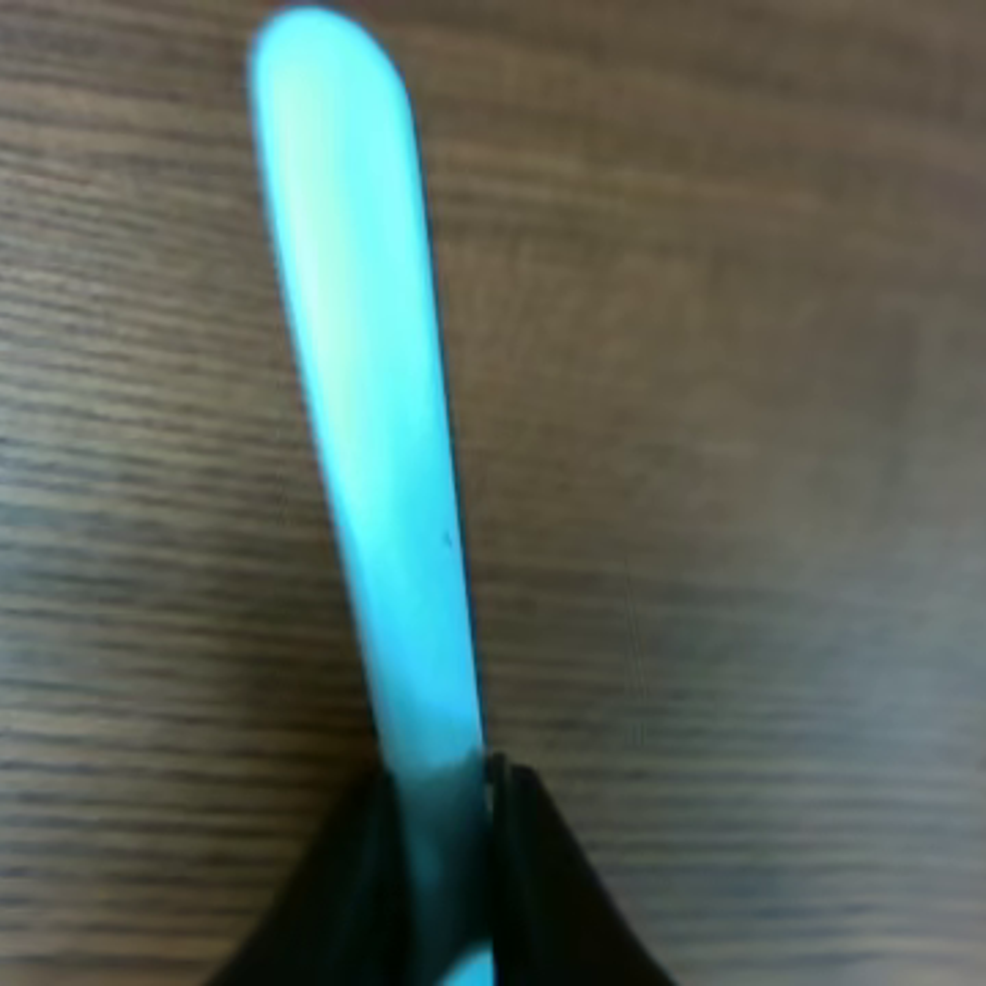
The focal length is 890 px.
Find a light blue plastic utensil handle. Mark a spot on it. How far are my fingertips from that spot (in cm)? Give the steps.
Where the fingertips would meet: pixel (441, 810), depth ~ 9.5 cm
Light blue plastic utensil handle: pixel (324, 80), depth ~ 10.4 cm
Ahead = object depth - fingertip depth = 10.4 - 9.5 = 0.9 cm
Right of the fingertips ~ -1.4 cm
Down from the fingertips ~ -8.3 cm
Total distance = sqrt(ahead**2 + right**2 + down**2) = sqrt(0.9**2 + (-1.4)**2 + (-8.3)**2) = 8.5 cm
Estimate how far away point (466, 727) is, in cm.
10.2
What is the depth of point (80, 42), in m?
0.104
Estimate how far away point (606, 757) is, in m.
0.113
